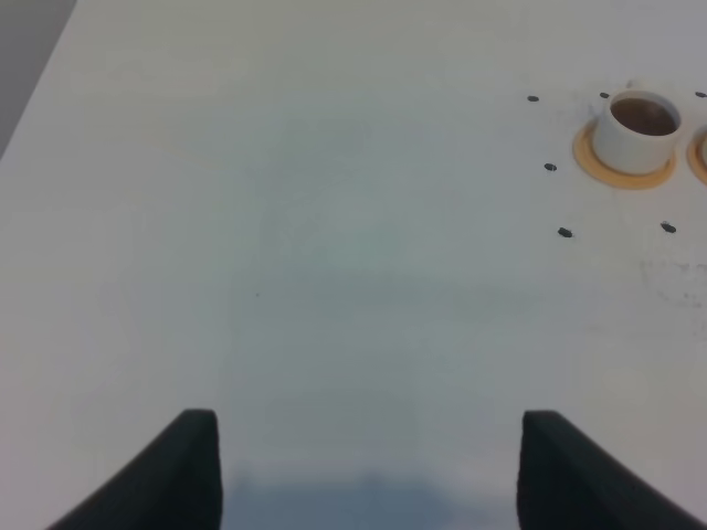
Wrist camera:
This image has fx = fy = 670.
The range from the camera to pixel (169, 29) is 54.8 cm.
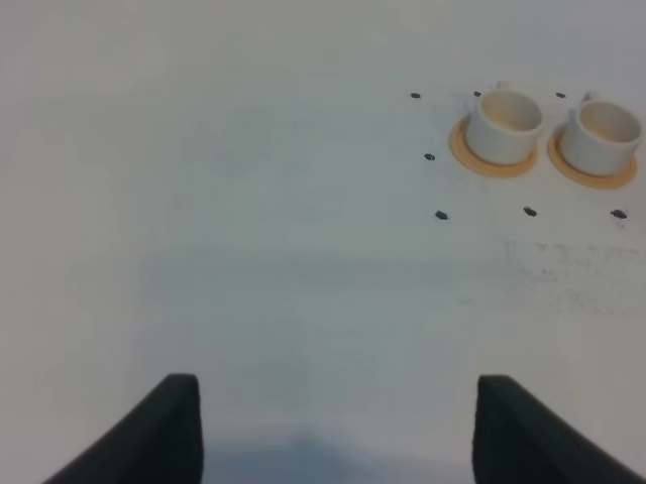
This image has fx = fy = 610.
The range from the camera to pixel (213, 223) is 40.0 cm.
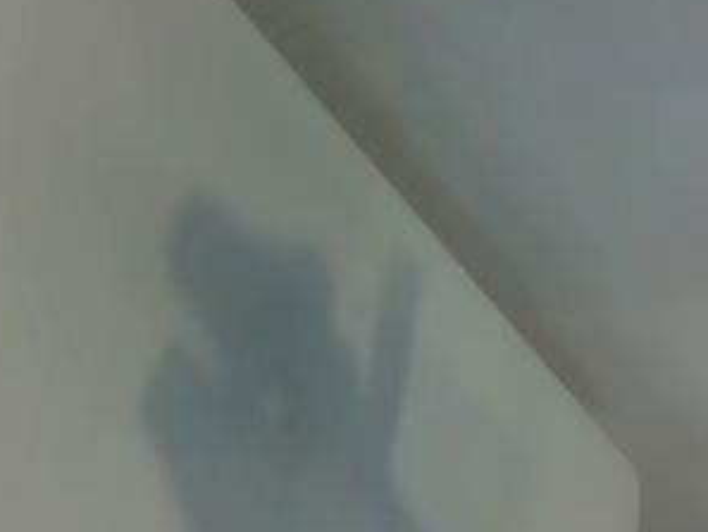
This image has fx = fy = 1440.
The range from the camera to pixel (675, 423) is 75.8 cm.
